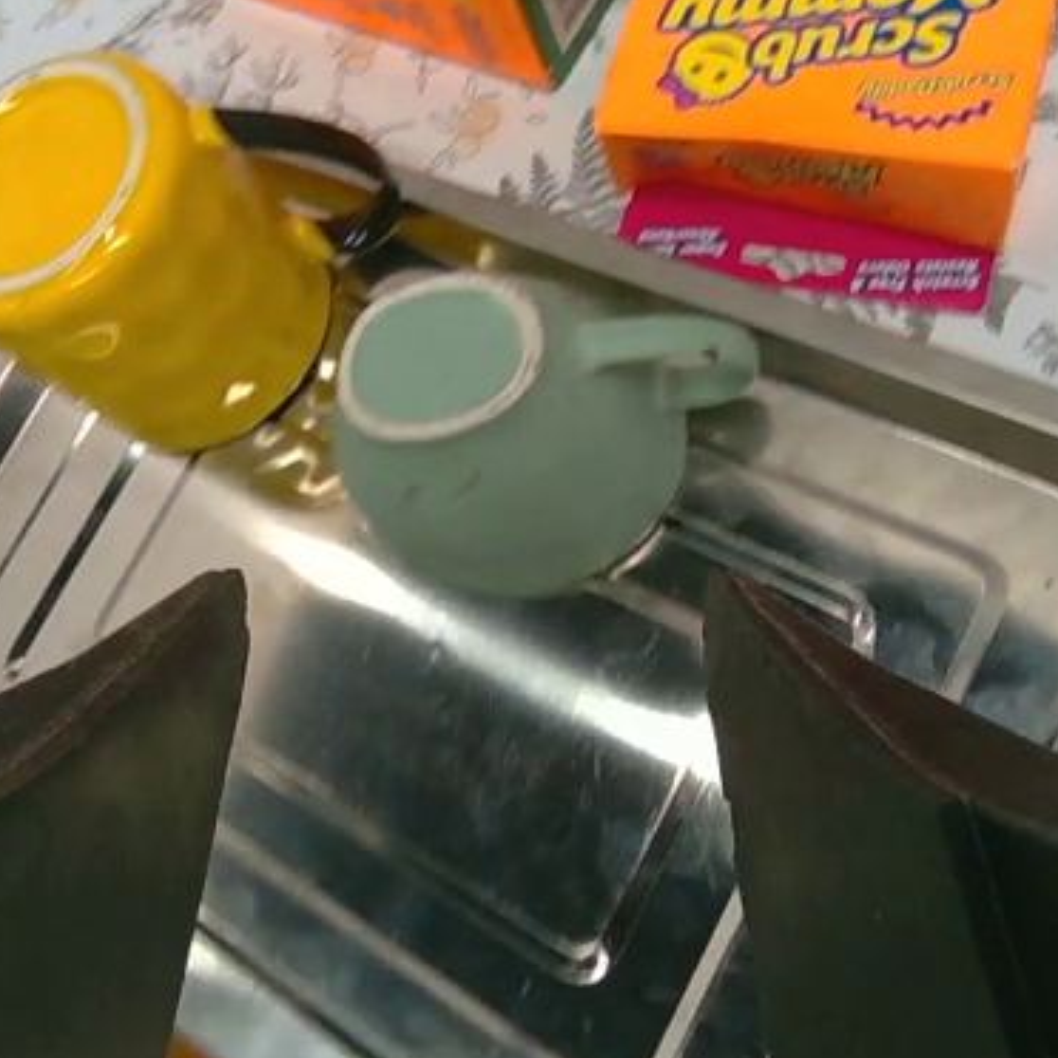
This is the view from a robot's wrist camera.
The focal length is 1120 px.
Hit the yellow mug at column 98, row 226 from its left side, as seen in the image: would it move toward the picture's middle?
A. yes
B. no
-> A. yes
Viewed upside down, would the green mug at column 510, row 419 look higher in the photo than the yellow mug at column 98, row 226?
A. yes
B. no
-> A. yes
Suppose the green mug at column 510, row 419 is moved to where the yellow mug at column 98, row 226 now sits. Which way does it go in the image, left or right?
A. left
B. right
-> A. left
